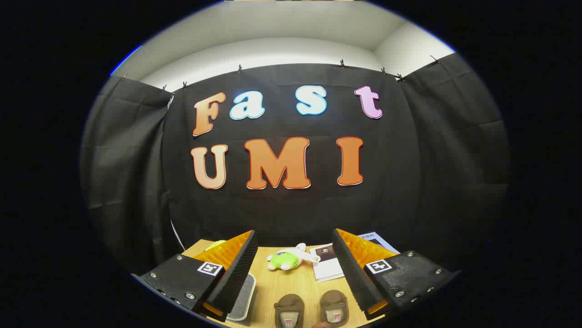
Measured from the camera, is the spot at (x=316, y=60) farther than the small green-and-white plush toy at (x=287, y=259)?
yes
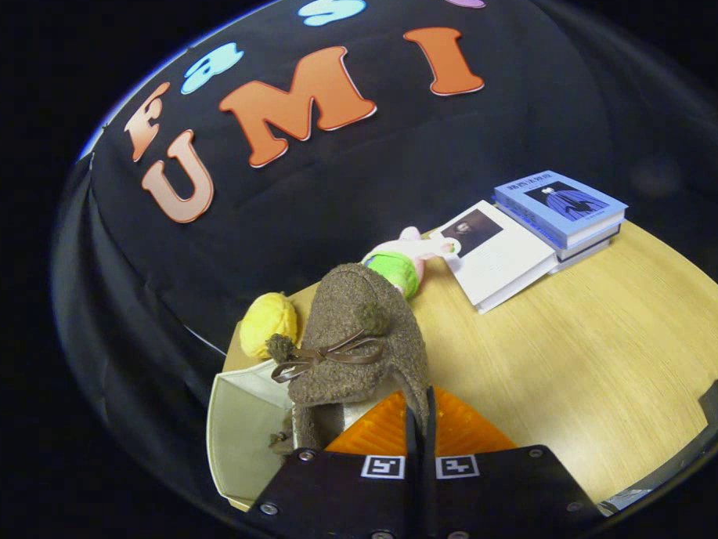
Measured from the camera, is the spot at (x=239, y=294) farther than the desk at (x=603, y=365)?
yes
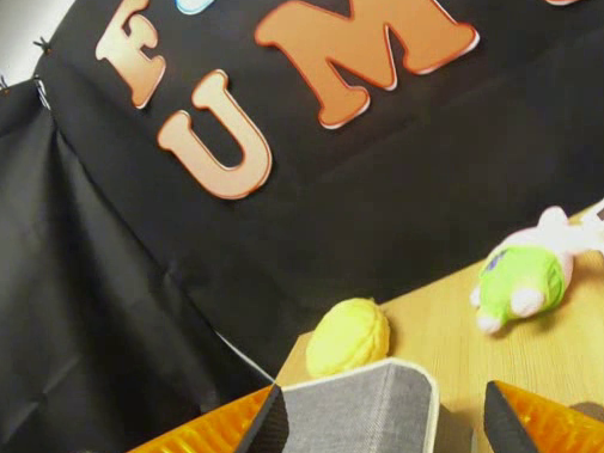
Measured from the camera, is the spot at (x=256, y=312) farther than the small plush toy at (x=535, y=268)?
yes
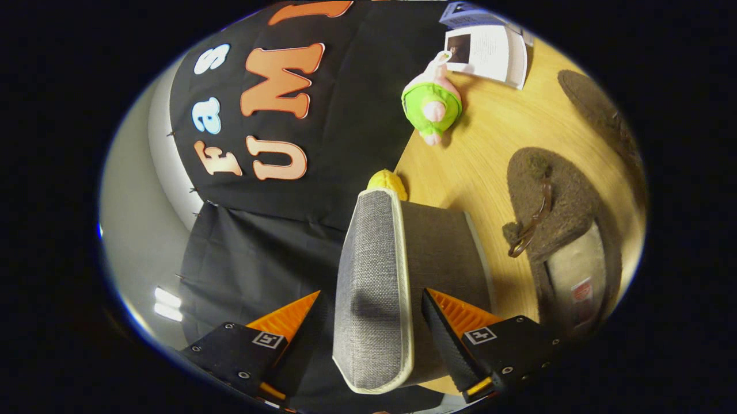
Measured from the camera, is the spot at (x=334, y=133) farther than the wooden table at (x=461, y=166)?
yes
